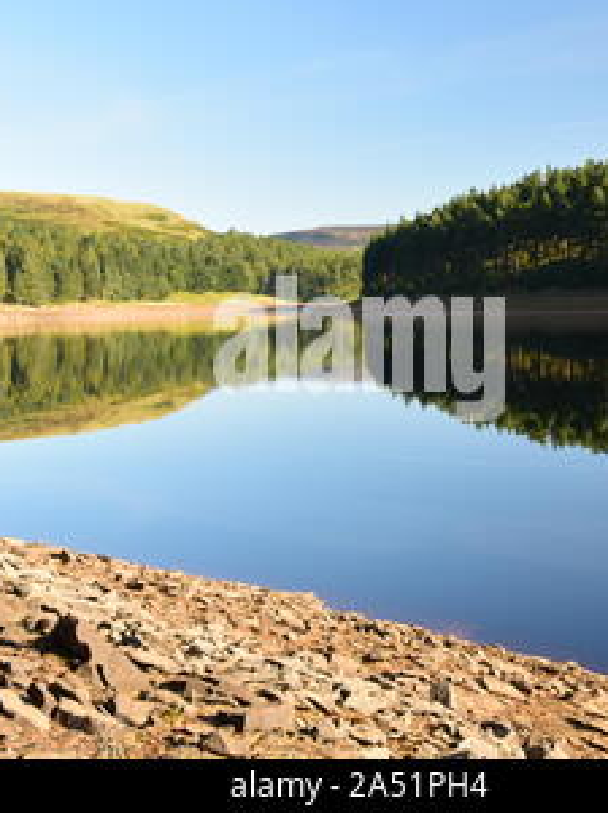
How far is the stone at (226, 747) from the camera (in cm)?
764.8
